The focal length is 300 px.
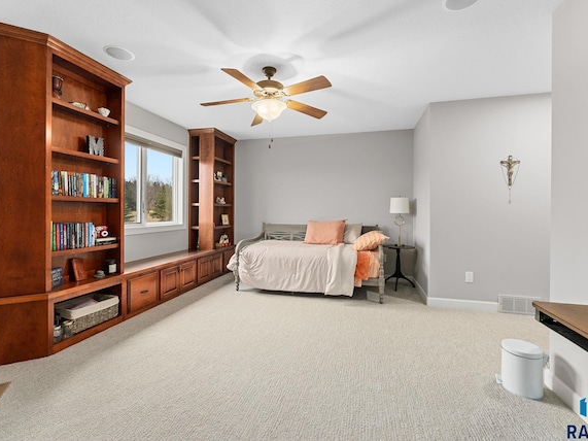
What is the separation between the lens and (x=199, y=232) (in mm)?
5215

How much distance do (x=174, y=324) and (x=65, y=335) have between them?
3.04 feet

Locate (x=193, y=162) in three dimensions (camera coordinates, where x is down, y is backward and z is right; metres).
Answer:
(-1.03, -5.26, -1.79)

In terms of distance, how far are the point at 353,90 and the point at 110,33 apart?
2403 millimetres

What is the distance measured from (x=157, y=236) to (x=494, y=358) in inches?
167

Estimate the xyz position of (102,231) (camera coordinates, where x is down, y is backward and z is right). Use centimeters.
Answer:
(11, -307, -200)

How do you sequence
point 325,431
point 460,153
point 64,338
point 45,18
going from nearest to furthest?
point 325,431 → point 45,18 → point 64,338 → point 460,153

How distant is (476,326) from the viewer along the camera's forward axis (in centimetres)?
319

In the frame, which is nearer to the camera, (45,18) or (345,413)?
(345,413)

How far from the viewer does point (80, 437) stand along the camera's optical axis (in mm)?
1505

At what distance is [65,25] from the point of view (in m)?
2.19

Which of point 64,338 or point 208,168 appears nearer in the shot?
point 64,338

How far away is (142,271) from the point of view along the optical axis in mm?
3389

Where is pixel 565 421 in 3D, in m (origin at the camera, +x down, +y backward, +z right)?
(1.12, -1.74, 1.51)

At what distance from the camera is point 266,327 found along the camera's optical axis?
308 centimetres

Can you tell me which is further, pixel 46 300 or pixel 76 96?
pixel 76 96

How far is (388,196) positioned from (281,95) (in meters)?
3.25

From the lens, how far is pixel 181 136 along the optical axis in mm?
4968

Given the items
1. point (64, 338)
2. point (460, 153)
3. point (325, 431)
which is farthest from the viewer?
point (460, 153)

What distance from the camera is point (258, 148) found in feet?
19.7

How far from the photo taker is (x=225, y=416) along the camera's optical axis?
1704 millimetres

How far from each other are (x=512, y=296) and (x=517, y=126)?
78.1 inches

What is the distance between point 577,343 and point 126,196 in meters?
4.45
